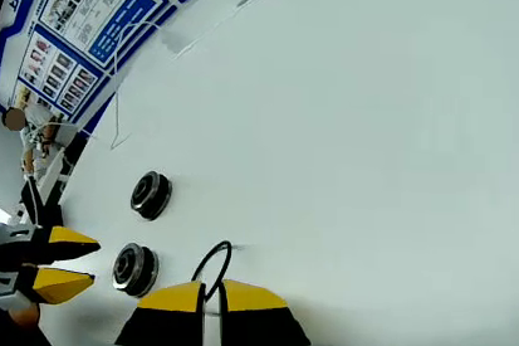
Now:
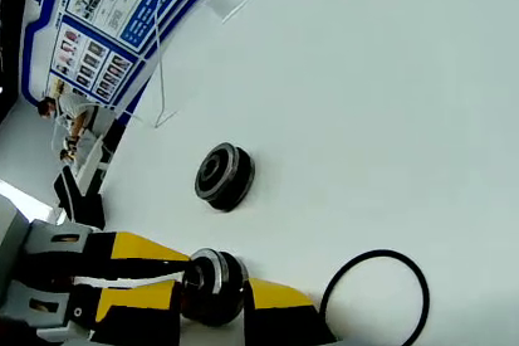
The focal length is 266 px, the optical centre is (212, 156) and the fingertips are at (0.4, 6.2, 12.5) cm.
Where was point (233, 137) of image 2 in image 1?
[164, 164]
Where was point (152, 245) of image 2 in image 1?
[77, 234]
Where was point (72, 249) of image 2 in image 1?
[23, 239]
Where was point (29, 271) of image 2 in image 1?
out of view
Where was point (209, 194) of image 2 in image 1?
[138, 207]
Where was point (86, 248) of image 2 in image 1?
[32, 238]
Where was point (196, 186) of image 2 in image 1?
[131, 201]
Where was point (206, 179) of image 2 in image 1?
[137, 196]
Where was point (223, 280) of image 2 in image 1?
[140, 266]
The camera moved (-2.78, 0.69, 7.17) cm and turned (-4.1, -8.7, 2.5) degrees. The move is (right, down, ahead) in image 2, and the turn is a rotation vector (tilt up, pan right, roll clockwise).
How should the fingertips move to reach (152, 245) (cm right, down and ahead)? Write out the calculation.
In image 1: (77, 234)
Lens distortion: too large to triangulate
Estimated depth ≈ 14.4 cm
Right of the camera ≈ -3.4 cm
Down from the camera ≈ 5.1 cm
From the fingertips = (right, down, depth) − fingertips = (-3.4, 5.1, 14.4) − (0.4, 6.2, 12.5) = (-3.8, -1.1, 1.9) cm
Between the fingers? no
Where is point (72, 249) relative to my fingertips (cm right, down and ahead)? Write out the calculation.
In image 1: (23, 239)
Lens distortion: too large to triangulate
Estimated depth ≈ 14.3 cm
Right of the camera ≈ -8.8 cm
Down from the camera ≈ 5.9 cm
From the fingertips = (right, down, depth) − fingertips = (-8.8, 5.9, 14.3) − (0.4, 6.2, 12.5) = (-9.2, -0.3, 1.8) cm
Between the fingers? no
